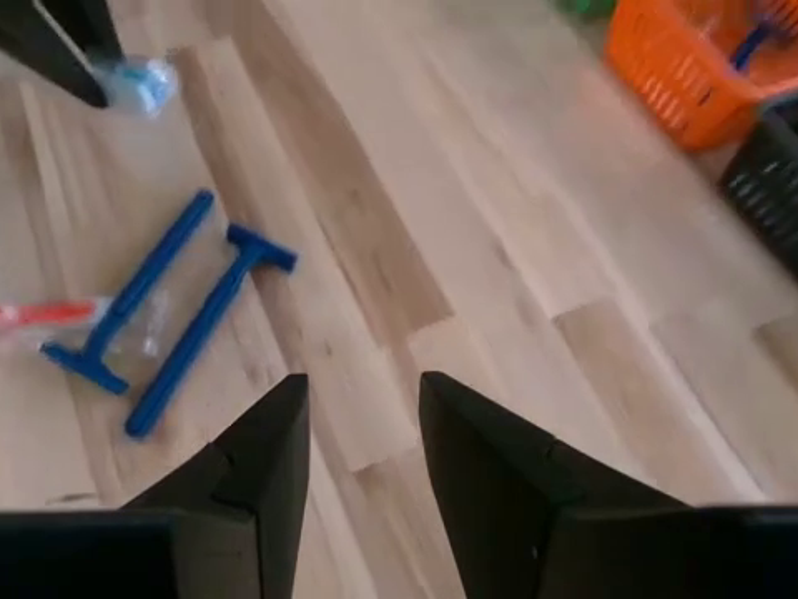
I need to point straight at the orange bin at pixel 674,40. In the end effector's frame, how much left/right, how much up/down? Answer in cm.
It's 18.2 cm right and 8.6 cm up in the gripper's frame.
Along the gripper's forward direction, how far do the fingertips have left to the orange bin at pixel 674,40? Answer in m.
0.228 m in the pointing direction.
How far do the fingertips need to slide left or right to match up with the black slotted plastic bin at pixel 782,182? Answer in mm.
Something like 221 mm right.
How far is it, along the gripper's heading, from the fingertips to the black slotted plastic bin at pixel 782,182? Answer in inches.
That'd be 6.9 in.
